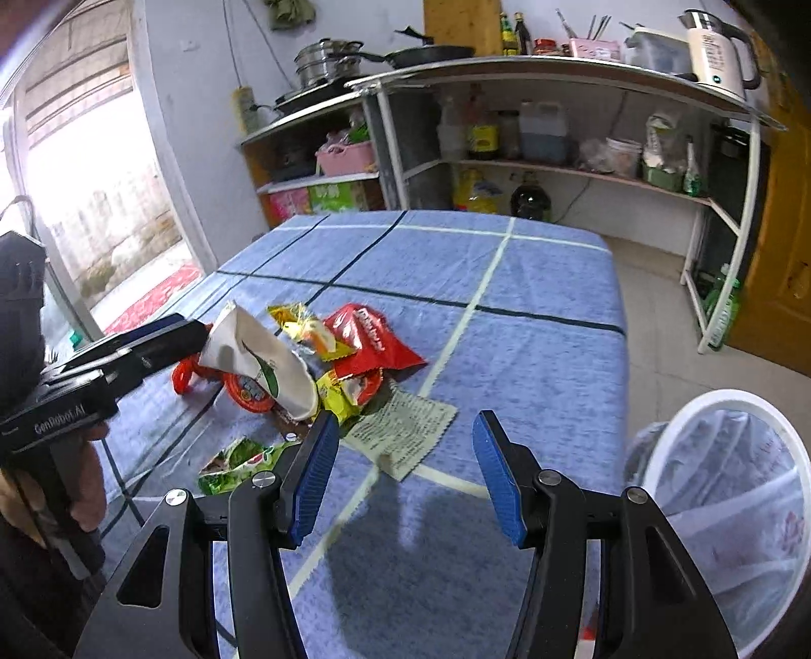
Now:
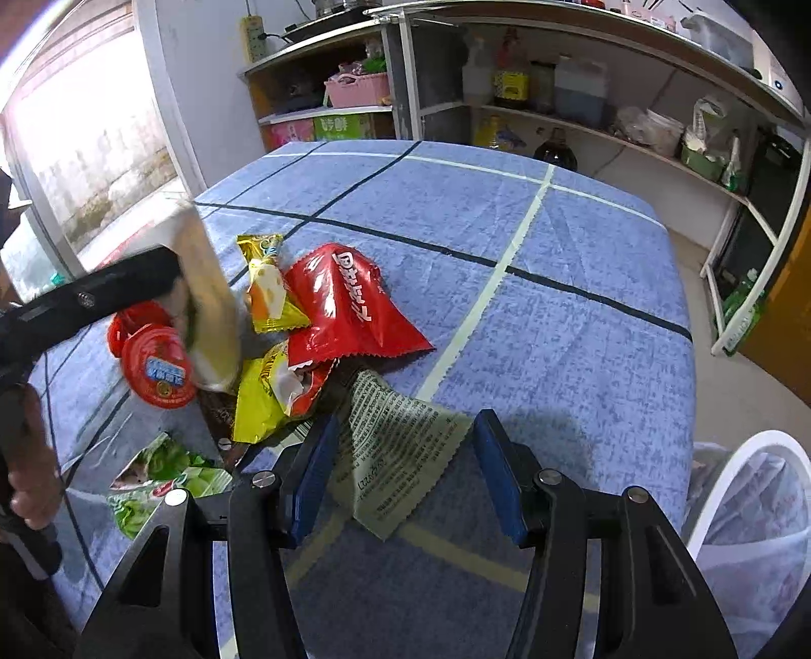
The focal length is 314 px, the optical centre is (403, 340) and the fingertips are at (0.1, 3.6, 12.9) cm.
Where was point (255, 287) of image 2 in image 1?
[312, 334]
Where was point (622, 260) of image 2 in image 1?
[564, 286]
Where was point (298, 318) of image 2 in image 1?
[347, 350]
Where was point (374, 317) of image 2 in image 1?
[386, 347]
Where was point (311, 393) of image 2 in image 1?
[368, 390]
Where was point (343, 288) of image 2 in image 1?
[364, 332]
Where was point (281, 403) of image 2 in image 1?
[349, 398]
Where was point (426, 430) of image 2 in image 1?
[427, 415]
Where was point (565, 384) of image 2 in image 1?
[517, 375]
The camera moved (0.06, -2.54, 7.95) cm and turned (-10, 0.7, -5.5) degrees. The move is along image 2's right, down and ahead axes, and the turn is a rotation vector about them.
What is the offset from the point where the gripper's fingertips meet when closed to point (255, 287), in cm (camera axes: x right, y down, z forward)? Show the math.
In image 1: (312, 334)
Lens distortion: too large to triangulate
Estimated depth ≈ 13.6 cm
Right of the camera ≈ -7.1 cm
Down from the camera ≈ -2.5 cm
Offset = (right, down, depth) - fingertips = (-7.1, -2.5, 13.6) - (0.1, 3.6, 12.9) = (-7.2, -6.1, 0.7) cm
Is that point where the fingertips would close? no
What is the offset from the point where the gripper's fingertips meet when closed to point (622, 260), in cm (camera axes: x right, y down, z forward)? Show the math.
In image 1: (564, 286)
Lens distortion: too large to triangulate
Estimated depth ≈ 18.0 cm
Right of the camera ≈ 15.7 cm
Down from the camera ≈ -5.8 cm
Offset = (right, down, depth) - fingertips = (15.7, -5.8, 18.0) - (0.1, 3.6, 12.9) = (15.6, -9.4, 5.1) cm
Is that point where the fingertips would close? no
